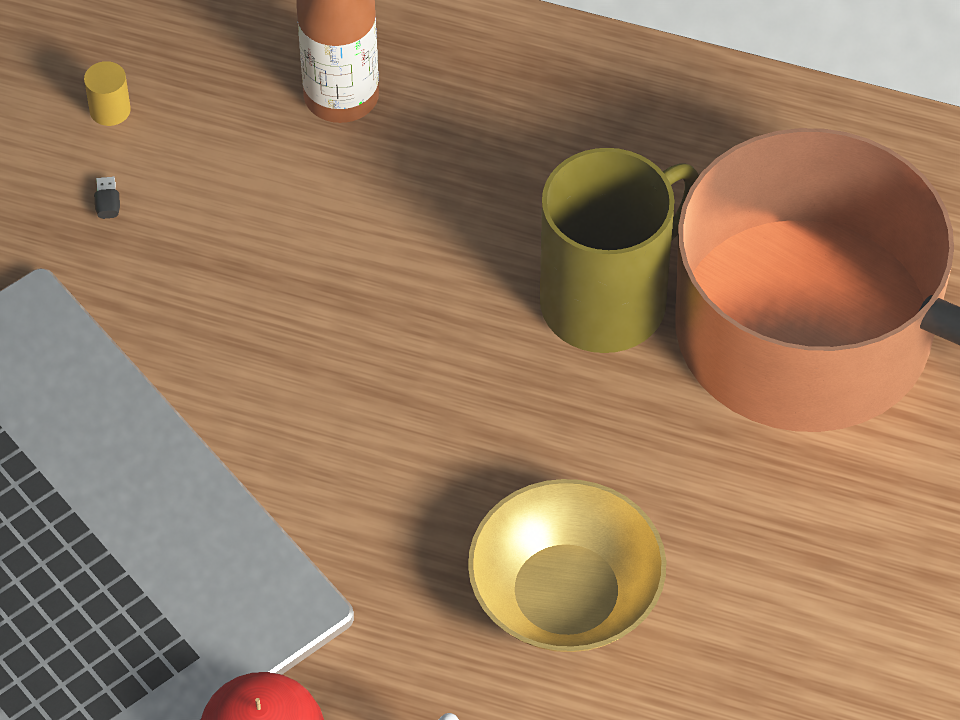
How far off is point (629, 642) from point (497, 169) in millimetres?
365

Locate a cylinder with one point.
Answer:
(107, 93)

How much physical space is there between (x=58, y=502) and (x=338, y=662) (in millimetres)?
203

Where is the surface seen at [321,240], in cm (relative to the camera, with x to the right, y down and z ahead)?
(-10.4, -7.8, 209.2)

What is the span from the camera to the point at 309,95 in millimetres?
2137

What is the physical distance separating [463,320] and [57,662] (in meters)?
0.351

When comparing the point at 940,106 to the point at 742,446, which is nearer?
the point at 742,446

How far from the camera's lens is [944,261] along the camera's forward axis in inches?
78.26

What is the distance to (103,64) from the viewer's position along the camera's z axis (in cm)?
213.0

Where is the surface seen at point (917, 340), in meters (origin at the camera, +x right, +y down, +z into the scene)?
(0.269, -0.012, 1.969)

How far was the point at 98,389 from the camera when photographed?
6.606ft

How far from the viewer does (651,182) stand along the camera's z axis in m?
2.001

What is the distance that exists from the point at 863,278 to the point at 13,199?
0.560m

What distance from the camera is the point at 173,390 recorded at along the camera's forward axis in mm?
2027

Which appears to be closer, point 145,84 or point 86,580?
point 86,580

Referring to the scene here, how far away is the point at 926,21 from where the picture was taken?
3.386 metres

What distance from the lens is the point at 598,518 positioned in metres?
1.954

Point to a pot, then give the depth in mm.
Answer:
[812, 278], 2069 mm
